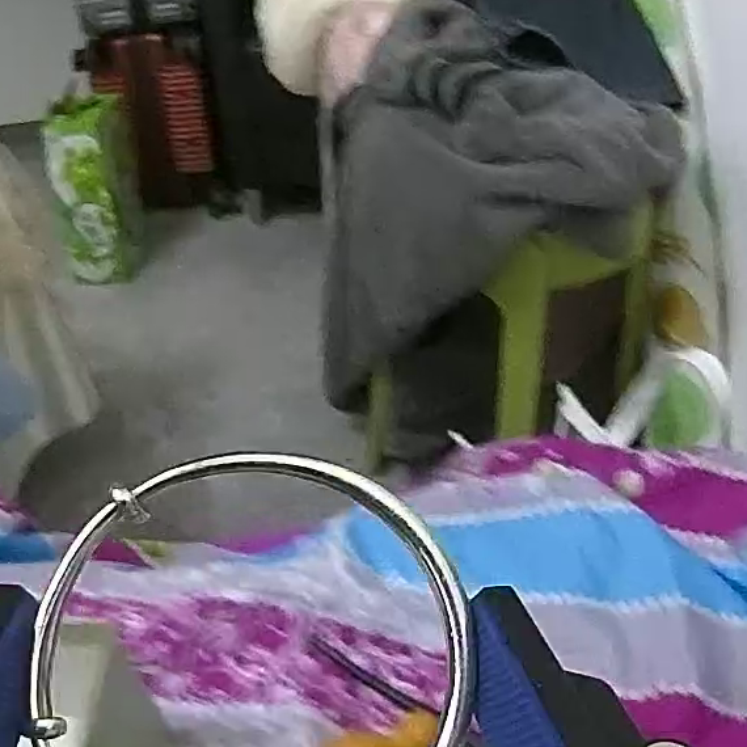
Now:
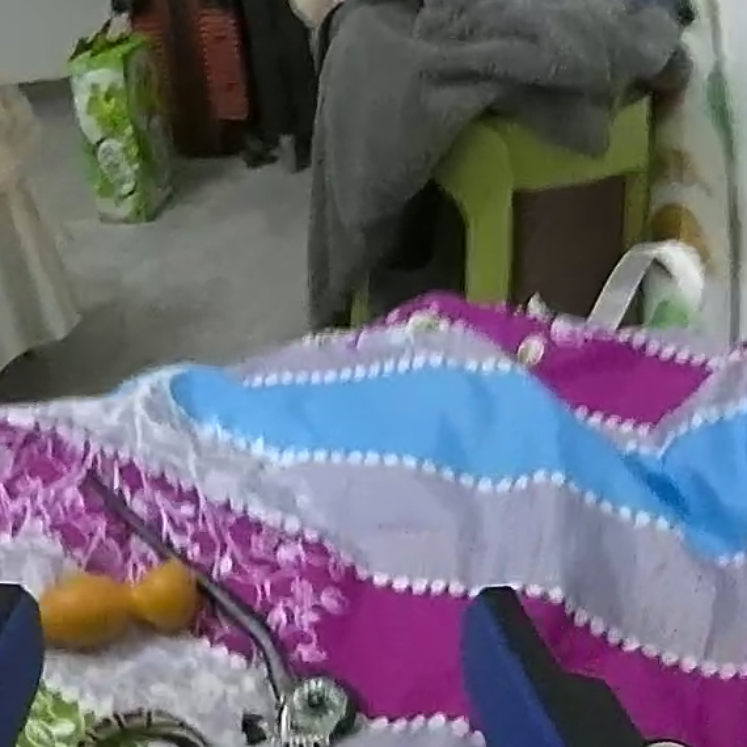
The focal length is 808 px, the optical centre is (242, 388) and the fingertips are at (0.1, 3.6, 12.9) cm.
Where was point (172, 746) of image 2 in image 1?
out of view
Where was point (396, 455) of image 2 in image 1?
[552, 591]
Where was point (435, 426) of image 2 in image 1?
[578, 563]
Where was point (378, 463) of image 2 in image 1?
[540, 599]
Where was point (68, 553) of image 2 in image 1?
[324, 715]
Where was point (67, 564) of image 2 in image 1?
[327, 725]
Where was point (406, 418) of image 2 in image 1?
[554, 558]
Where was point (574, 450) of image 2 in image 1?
[684, 572]
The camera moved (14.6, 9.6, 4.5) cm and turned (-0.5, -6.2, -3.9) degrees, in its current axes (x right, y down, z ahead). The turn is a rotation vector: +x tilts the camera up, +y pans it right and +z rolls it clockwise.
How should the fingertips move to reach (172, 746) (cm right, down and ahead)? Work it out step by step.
In image 1: out of view, so can't triangulate
Estimated depth: about 27.5 cm
Right of the camera: about -2.6 cm
Down from the camera: about 13.1 cm
Offset = (right, down, depth) - fingertips = (-2.6, 13.1, 27.5) - (0.1, 3.6, 12.9) = (-2.7, 9.5, 14.6) cm
Between the fingers? no
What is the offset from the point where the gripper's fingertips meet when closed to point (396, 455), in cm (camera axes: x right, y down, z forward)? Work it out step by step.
In image 1: (552, 591)
Lens distortion: too large to triangulate
Estimated depth: about 36.2 cm
Right of the camera = (x - centre x) * depth / focal length = (396 - 242) * 36.2 / 808 = 6.9 cm
Down from the camera = (y - centre y) * depth / focal length = (455 - 388) * 36.2 / 808 = 3.0 cm
Offset = (right, down, depth) - fingertips = (6.9, 3.0, 36.2) - (0.1, 3.6, 12.9) = (6.8, -0.6, 23.3) cm
Between the fingers? no
